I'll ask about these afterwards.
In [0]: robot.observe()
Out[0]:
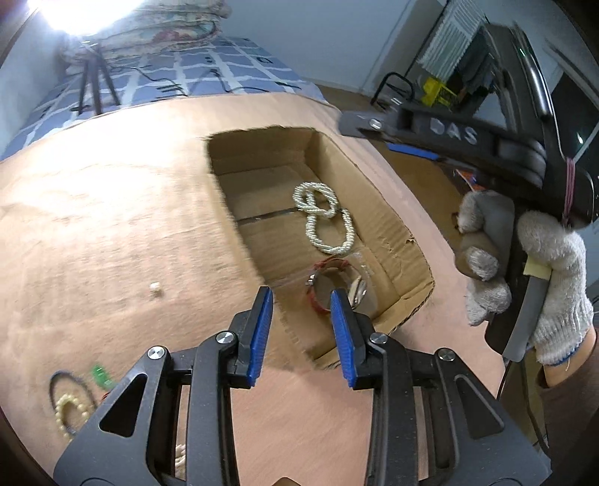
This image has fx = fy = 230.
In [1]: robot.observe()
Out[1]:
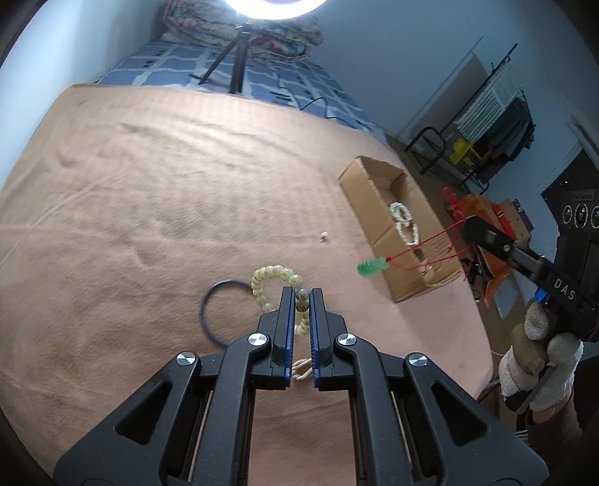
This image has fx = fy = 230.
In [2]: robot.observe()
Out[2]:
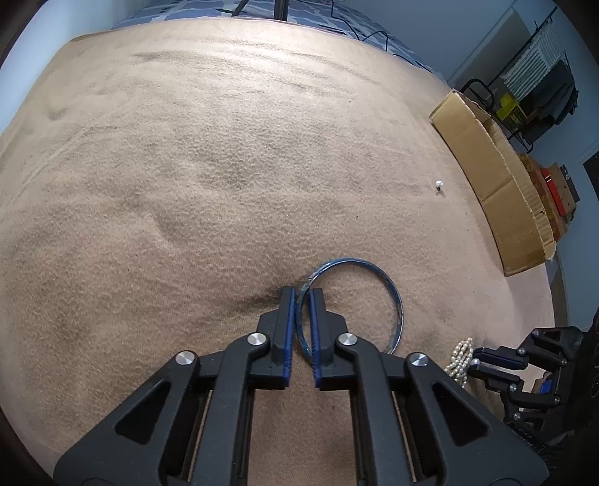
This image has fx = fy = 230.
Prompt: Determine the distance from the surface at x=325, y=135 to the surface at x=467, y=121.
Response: 8.0 inches

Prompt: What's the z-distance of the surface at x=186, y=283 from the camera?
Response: 4.2 inches

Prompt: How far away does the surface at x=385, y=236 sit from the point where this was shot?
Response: 6.1 inches

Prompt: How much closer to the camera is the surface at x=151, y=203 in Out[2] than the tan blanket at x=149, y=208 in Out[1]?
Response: 4.5 inches

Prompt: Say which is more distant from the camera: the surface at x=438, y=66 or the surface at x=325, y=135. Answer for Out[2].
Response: the surface at x=438, y=66

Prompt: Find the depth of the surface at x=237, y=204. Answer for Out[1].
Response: 11.6 inches

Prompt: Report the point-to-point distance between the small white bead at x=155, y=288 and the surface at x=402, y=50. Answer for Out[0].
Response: 95.1 inches

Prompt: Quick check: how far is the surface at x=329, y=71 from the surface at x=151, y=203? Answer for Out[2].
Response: 10.0 inches

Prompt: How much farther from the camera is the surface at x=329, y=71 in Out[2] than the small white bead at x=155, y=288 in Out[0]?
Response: 1.9 inches

